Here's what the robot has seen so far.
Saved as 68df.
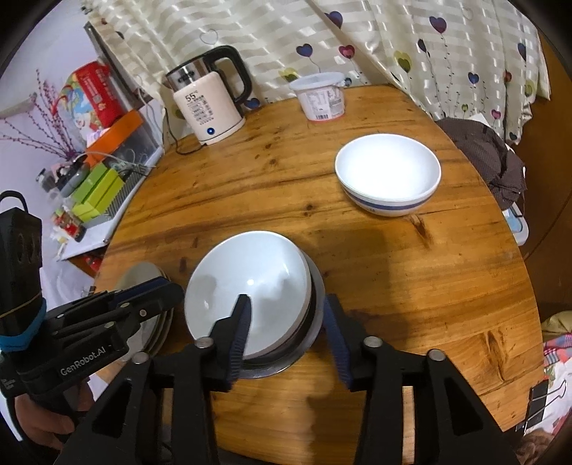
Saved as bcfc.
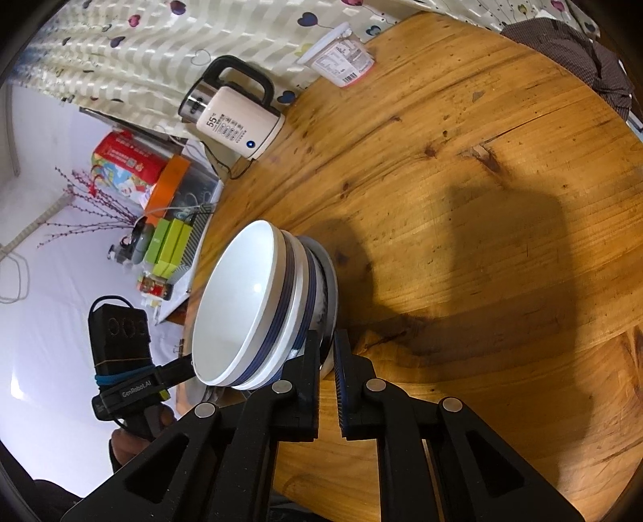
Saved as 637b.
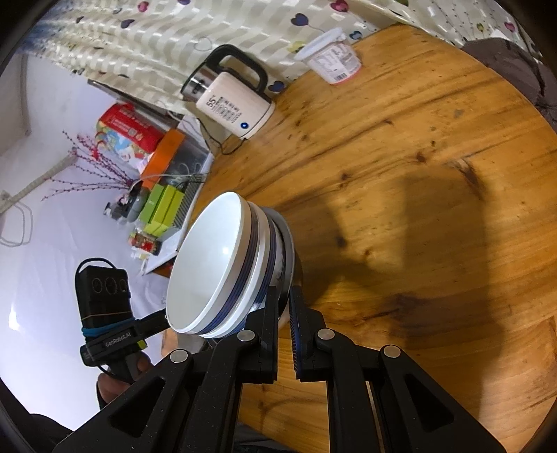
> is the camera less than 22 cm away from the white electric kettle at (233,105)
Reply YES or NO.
NO
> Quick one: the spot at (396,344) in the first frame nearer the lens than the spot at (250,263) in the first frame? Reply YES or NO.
YES
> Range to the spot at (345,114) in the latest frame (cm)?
26.8 cm
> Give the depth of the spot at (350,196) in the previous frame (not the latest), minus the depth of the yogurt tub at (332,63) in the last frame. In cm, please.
-5.7 cm
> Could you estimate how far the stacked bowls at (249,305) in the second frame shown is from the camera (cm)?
19.1 cm
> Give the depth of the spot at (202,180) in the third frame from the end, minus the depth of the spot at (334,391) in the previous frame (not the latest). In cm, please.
25.6 cm
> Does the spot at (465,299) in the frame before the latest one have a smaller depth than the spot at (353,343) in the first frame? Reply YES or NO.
NO
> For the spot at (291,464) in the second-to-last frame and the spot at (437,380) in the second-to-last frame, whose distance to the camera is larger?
The spot at (291,464) in the second-to-last frame
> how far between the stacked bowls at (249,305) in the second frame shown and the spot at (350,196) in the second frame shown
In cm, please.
13.1 cm
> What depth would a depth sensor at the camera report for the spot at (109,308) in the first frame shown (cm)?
13.5 cm
